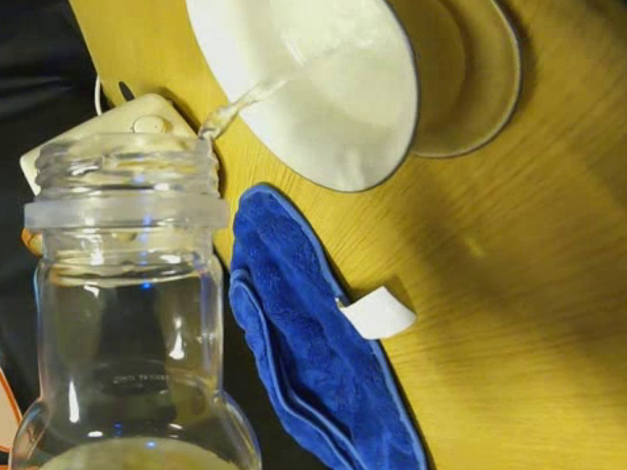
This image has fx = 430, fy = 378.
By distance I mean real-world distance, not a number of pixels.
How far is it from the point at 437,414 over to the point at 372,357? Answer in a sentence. That's roughly 0.061 meters.
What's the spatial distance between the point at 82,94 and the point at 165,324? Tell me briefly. ~0.505 meters
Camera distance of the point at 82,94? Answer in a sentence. The point at 82,94 sits about 0.454 meters away.
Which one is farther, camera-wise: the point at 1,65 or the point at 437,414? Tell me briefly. The point at 1,65.
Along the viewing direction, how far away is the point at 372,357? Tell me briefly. 0.263 meters from the camera.
